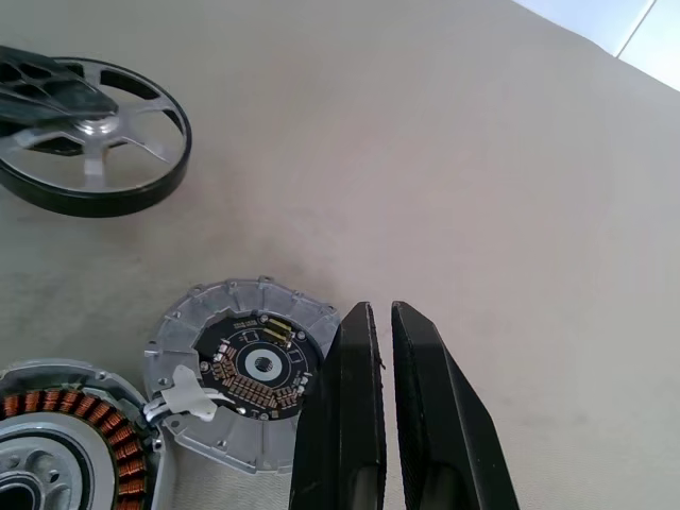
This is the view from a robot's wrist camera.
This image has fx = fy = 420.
Input: camera distance: pixel column 359, row 307 less than pixel column 192, row 396? True or false?
Output: true
Input: Under 30 centimetres from the camera, pixel column 271, row 396? True or false?
Output: true
Input: Determine whether pixel column 100, row 390 is positioned farther from the camera than pixel column 283, row 287. True or false?
Output: false
Input: What is the depth value of pixel column 325, row 394?
Output: About 7.1 centimetres.
Input: For this image, determine the depth of pixel column 340, row 412.
Output: Its depth is about 6.6 centimetres.
Input: Could you tell me how far apart pixel column 340, row 412 and pixel column 359, row 307 really are?
Output: It's about 3.7 centimetres.
